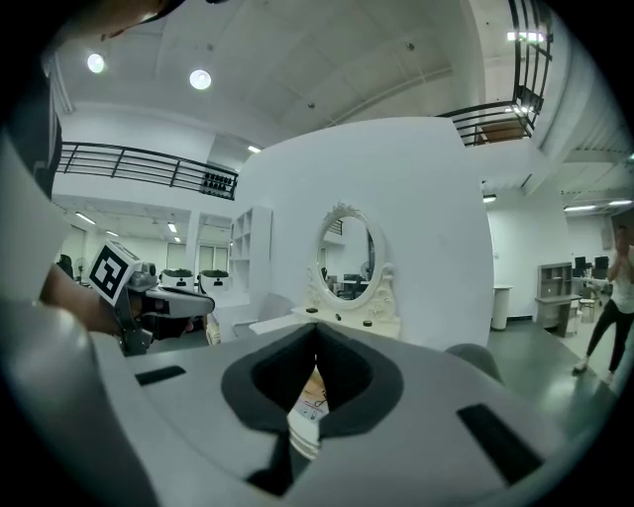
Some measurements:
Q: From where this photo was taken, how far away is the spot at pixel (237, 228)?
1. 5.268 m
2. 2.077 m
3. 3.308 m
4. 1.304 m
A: 2. 2.077 m
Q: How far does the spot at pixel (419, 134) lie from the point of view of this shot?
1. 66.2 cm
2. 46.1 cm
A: 1. 66.2 cm
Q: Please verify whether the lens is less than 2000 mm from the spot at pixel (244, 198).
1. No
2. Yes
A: 1. No
